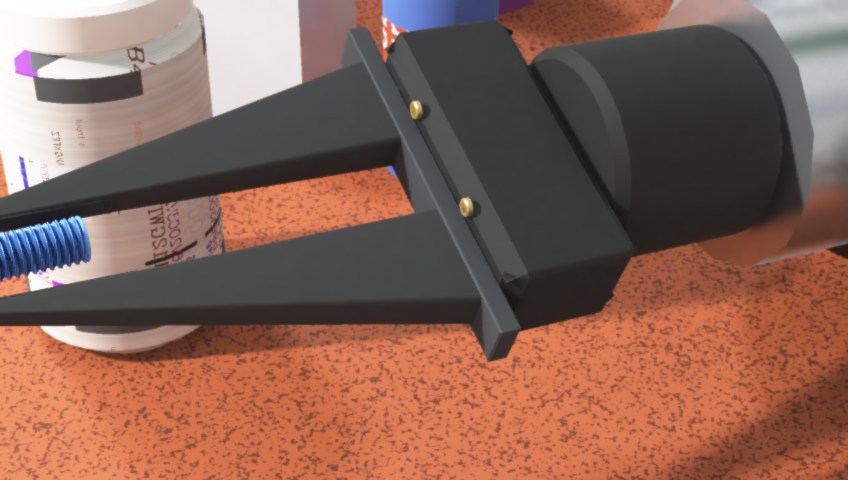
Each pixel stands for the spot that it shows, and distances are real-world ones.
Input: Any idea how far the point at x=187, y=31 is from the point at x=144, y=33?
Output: 0.8 in
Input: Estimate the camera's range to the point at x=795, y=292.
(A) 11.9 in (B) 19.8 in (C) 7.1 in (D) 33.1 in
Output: (B) 19.8 in
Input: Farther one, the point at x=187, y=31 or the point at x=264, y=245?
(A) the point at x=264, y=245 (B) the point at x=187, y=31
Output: (B) the point at x=187, y=31
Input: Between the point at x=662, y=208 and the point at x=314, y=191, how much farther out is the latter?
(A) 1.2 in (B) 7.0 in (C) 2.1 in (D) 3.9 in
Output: (B) 7.0 in
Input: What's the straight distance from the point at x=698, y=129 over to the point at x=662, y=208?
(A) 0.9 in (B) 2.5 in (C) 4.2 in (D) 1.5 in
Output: (A) 0.9 in
